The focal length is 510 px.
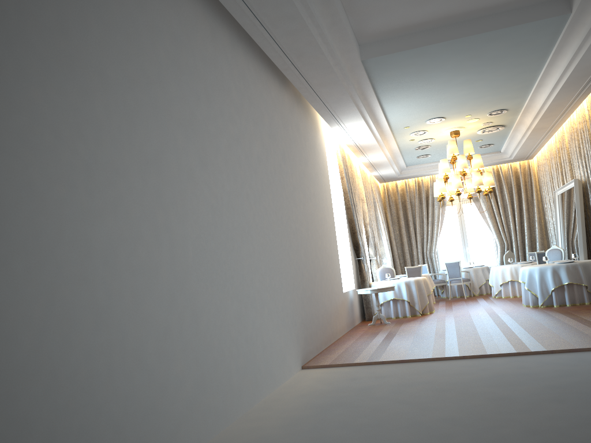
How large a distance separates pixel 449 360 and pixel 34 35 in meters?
5.56

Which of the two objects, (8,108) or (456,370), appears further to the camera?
(456,370)

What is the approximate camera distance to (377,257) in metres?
14.4

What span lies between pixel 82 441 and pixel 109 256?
1082 millimetres

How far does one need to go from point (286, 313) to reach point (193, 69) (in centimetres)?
324

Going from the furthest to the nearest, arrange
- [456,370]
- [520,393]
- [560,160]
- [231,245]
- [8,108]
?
[560,160] > [456,370] > [231,245] > [520,393] > [8,108]

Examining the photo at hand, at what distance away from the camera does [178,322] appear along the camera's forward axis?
13.0ft

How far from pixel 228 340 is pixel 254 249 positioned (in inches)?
50.9

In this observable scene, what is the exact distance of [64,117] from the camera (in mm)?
3044

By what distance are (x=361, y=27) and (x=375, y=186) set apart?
9553 millimetres

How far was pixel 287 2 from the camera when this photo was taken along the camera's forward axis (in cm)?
538

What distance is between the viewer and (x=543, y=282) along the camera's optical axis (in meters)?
10.5

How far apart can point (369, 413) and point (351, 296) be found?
6549 mm

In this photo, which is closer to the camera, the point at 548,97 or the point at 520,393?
the point at 520,393

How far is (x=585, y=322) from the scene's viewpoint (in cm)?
786

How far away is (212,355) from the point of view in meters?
4.44

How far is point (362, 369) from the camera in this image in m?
6.38

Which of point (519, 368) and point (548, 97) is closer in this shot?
point (519, 368)

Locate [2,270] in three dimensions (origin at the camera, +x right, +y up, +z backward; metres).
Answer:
(-1.41, -0.24, -2.46)

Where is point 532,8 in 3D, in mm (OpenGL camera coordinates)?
(3297, 2961, -7106)

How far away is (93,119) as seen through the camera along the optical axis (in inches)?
130

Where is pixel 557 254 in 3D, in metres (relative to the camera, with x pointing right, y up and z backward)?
(6.07, -0.75, -11.85)

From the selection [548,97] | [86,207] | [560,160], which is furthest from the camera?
[560,160]
